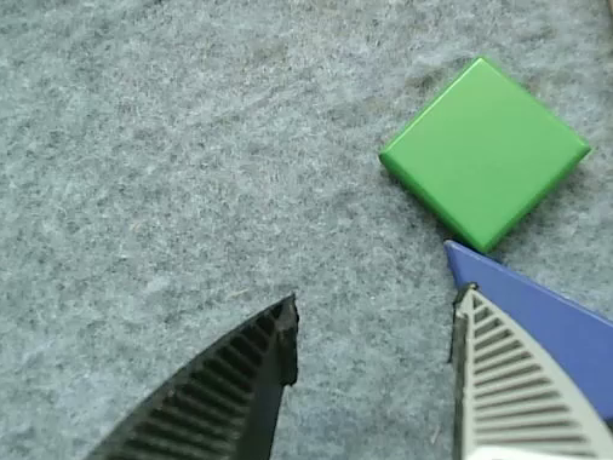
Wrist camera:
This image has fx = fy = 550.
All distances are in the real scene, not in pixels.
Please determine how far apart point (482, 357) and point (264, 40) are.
~4.1 inches.

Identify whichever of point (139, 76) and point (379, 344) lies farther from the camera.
Point (139, 76).

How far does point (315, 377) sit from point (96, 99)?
~4.0 inches.

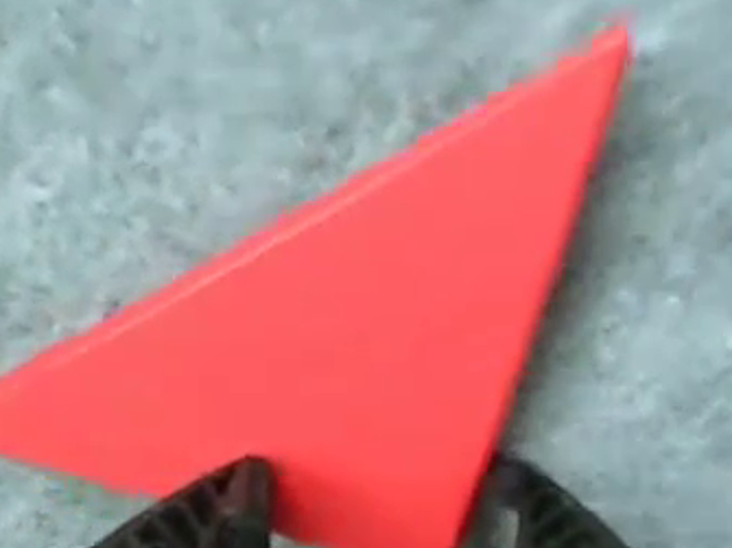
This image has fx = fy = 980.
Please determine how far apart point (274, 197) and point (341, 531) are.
~1.6 inches.

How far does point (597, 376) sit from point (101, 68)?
~2.8 inches.

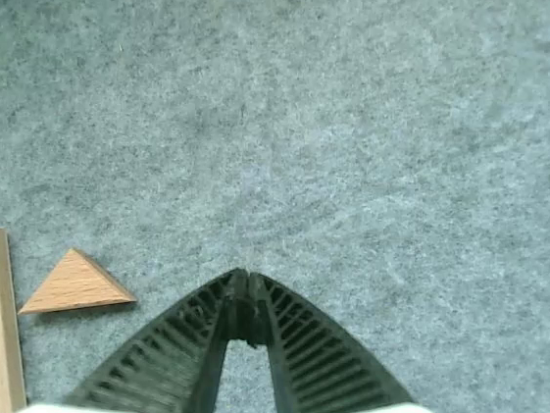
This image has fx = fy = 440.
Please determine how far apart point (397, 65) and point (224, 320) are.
~5.5 inches.

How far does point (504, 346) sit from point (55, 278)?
~6.9 inches.

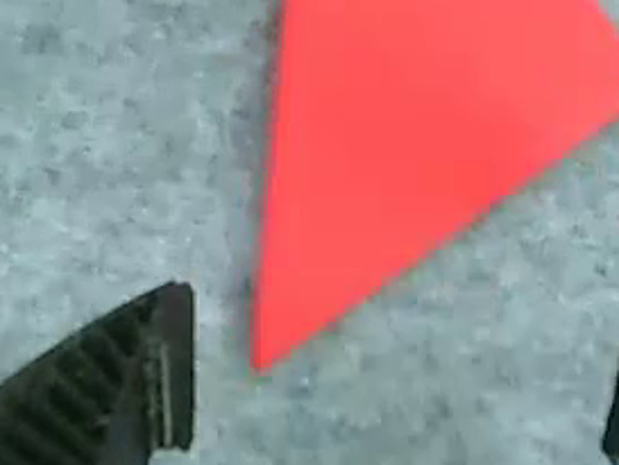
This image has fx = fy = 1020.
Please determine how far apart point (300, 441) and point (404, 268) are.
~1.3 inches.

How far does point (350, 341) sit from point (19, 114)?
~2.3 inches.

